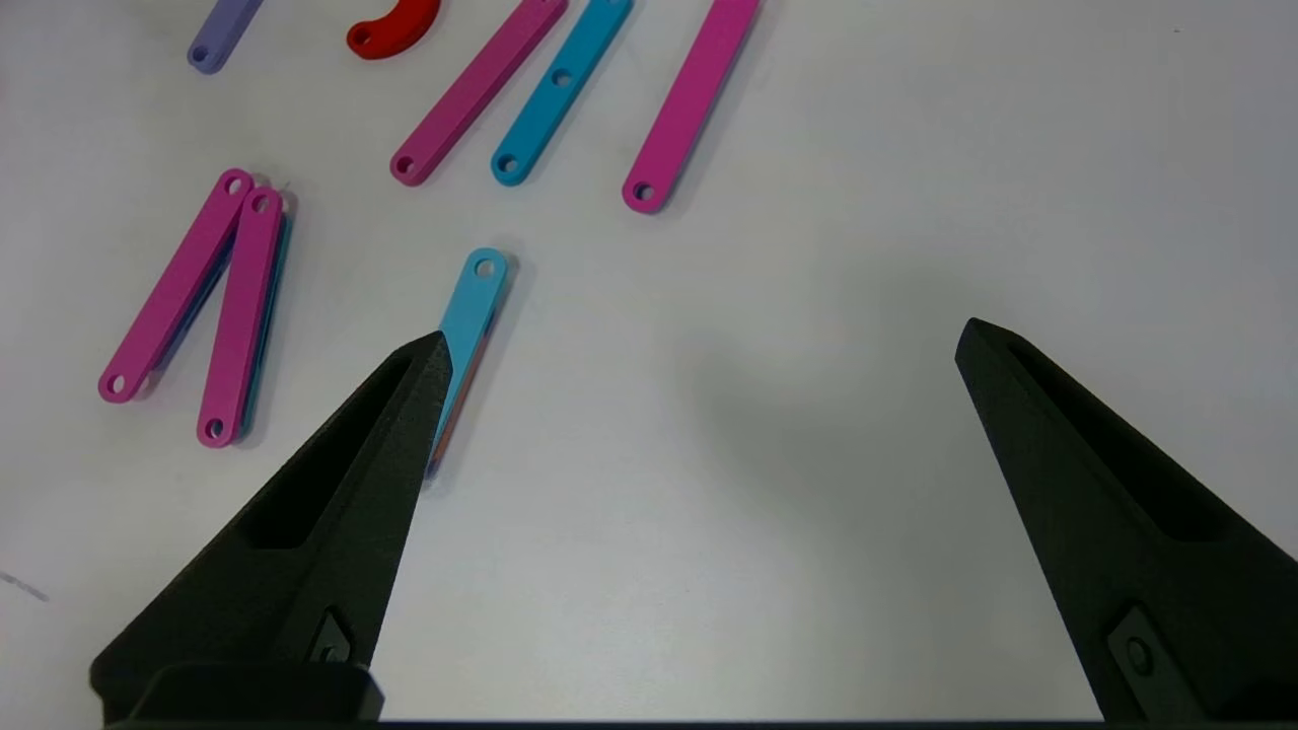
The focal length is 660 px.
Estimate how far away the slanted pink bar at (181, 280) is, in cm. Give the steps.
True span ≈ 13.0 cm
Endpoints: (110, 402), (246, 172)
Span in the image = √((246 - 110)² + (402 - 172)²) = 267 px
Depth = focal length · true span / span in the image = 660 · 13.0 / 267 = 32.1 cm
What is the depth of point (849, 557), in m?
0.27
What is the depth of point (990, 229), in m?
0.28
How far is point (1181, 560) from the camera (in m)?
0.07
